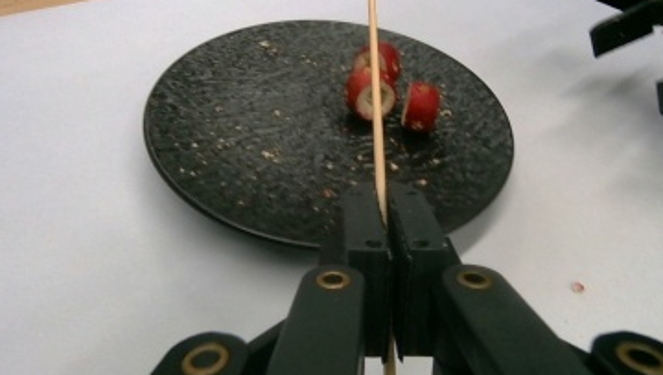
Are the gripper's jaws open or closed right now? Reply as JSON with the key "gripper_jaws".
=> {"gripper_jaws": "closed"}
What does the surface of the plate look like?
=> Rough, slate-like, scattered with crumbs
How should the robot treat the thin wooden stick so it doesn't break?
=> Grip it firmly, but avoid bending it
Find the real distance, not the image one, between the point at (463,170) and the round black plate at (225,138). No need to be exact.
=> 131 mm
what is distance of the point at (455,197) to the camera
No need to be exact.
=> 197 mm
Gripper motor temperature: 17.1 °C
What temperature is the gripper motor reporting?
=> The gripper motor is reporting 17.1 °C.
